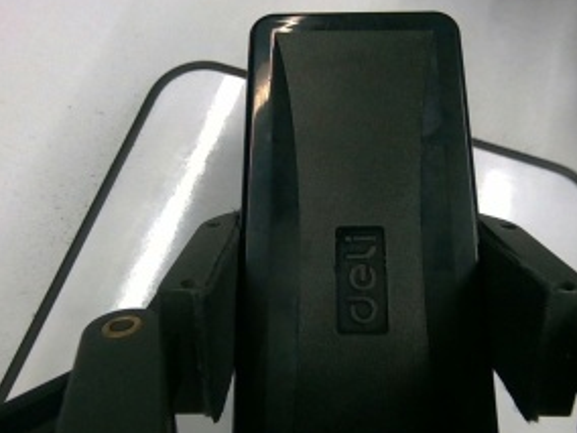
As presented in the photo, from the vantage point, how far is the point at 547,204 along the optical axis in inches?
5.63

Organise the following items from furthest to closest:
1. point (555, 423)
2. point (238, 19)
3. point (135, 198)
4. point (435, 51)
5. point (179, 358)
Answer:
point (238, 19) → point (135, 198) → point (555, 423) → point (435, 51) → point (179, 358)

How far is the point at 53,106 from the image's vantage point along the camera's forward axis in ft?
0.524

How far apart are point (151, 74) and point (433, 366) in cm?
14.1

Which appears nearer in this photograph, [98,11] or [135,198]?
[135,198]

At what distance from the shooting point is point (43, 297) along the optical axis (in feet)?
0.437

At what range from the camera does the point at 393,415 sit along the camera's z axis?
7.2 centimetres

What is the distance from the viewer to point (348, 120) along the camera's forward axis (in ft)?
0.280

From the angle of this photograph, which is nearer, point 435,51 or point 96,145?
point 435,51

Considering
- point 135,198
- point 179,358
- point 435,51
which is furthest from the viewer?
point 135,198

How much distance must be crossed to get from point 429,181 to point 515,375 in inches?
1.43

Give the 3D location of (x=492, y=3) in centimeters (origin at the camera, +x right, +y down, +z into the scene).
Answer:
(8.5, -8.9, 17.8)

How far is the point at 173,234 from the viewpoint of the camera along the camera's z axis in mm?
140

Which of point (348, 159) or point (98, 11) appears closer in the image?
point (348, 159)

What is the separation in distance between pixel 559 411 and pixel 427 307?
0.99 inches

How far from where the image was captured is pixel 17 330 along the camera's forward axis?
134 millimetres

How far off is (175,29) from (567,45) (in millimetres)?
157

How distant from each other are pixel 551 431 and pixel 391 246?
0.087m

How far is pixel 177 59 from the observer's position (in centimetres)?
16.7

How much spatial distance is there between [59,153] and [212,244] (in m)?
0.099

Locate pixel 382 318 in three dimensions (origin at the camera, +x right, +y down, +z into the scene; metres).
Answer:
(0.017, 0.018, 0.076)

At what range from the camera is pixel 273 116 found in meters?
0.086

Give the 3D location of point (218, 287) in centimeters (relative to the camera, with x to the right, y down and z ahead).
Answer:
(-1.1, 1.1, 7.2)
